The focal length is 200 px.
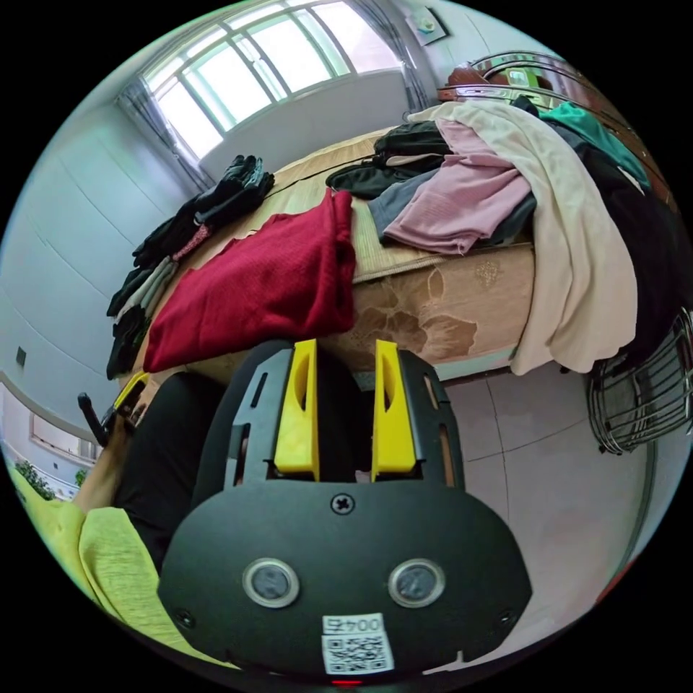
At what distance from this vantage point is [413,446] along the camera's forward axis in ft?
0.214

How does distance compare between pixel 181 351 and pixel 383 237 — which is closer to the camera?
pixel 383 237

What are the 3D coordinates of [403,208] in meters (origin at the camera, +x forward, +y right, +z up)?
(0.272, 0.091, 0.233)

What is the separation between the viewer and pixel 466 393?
2.280 ft

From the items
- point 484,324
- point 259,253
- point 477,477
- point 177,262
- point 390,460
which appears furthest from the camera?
point 177,262

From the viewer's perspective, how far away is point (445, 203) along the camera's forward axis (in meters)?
0.218

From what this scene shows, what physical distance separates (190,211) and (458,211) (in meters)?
1.160

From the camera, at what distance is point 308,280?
256 mm

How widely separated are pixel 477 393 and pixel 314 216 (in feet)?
2.588

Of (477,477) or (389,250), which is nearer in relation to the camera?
(389,250)

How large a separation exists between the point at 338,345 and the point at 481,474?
0.696m

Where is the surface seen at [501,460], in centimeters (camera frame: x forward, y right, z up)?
(53.3, 55.2, -39.0)

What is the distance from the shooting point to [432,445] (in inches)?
2.55

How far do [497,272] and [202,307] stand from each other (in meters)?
0.509

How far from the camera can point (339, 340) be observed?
305 millimetres

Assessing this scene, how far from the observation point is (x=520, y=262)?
19.3 cm

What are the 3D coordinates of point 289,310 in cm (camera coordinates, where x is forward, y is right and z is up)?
(26.8, -8.1, 5.7)

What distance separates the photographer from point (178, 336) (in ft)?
1.171

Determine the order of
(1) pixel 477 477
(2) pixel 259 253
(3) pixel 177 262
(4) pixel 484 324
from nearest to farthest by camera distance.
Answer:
(4) pixel 484 324, (2) pixel 259 253, (1) pixel 477 477, (3) pixel 177 262

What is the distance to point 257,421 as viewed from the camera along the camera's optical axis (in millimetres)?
72

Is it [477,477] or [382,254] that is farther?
[477,477]

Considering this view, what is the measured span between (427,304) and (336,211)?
0.238 meters

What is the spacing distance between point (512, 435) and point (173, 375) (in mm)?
1065
